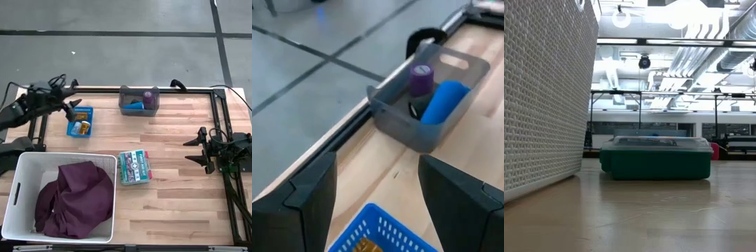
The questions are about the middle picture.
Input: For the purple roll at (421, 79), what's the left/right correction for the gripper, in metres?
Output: Right 0.11 m.
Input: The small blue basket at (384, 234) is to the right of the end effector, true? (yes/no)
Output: Yes.
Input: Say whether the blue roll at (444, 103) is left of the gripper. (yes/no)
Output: No.
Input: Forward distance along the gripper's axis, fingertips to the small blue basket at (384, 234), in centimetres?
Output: 13 cm.
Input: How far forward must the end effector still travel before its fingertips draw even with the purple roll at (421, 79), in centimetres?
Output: 34 cm.
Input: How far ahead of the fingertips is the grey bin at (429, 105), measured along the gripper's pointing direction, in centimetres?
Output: 27 cm.
